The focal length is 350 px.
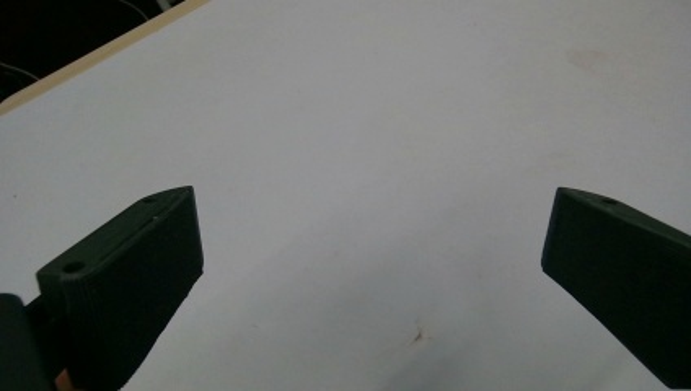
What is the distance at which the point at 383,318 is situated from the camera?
17.6 cm

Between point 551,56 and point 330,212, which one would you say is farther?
point 551,56

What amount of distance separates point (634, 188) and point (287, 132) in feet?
0.712

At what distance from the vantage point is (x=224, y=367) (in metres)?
0.178

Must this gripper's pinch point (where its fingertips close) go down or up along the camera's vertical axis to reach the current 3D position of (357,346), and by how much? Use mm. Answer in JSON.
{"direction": "down", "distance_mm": 67}

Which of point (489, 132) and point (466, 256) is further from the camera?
point (489, 132)

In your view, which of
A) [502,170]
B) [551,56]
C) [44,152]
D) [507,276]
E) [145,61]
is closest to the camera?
[507,276]

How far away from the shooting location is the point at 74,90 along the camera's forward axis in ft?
1.189

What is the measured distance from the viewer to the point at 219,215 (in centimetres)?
23.3

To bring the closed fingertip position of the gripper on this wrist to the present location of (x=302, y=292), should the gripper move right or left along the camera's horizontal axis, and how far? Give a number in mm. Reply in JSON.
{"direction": "left", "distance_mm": 33}

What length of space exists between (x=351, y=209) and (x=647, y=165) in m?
0.167

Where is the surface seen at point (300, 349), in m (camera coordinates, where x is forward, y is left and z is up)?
(0.175, 0.021, -0.077)

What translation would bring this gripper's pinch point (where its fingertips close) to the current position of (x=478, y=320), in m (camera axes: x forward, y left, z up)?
(0.054, -0.053, -0.053)

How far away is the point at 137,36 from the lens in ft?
1.327

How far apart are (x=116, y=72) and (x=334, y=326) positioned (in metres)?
0.360

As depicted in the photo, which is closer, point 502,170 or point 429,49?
point 502,170

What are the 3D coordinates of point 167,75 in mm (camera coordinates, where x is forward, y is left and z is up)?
(343, 173, 117)

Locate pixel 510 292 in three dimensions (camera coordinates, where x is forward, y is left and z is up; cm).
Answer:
(17.1, -8.1, -4.8)

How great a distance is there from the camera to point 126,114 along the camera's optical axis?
1.045 feet

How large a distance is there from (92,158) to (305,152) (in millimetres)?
189

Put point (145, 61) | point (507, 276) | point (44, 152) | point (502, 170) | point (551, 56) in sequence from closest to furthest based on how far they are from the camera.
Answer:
point (507, 276) < point (502, 170) < point (551, 56) < point (44, 152) < point (145, 61)

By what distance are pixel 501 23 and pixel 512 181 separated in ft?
0.526

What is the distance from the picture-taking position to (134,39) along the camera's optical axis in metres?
0.401

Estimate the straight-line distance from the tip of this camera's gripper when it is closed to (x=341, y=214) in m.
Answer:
0.103

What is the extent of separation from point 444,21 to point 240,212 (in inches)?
9.28

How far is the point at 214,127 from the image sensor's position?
28.4cm

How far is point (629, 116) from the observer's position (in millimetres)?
214
